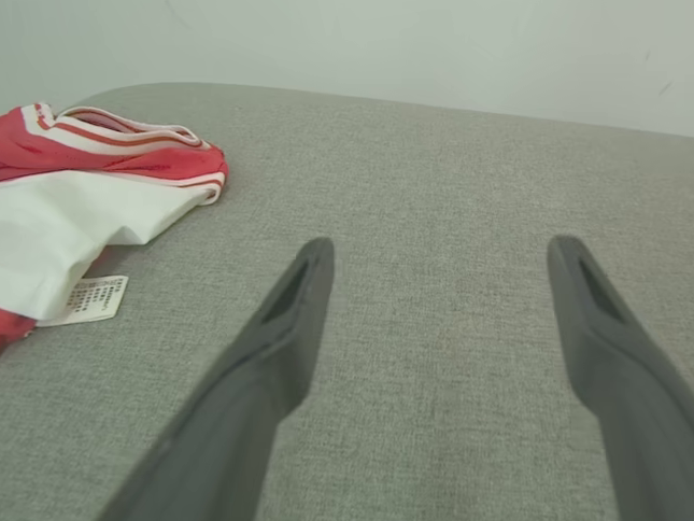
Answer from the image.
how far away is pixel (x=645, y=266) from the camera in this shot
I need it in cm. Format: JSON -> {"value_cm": 25.7}
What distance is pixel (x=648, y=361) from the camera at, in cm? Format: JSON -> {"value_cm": 7.0}
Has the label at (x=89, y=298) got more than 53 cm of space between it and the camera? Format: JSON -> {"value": false}
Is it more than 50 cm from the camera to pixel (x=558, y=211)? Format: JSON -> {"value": false}
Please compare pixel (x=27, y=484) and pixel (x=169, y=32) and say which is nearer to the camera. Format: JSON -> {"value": "pixel (x=27, y=484)"}
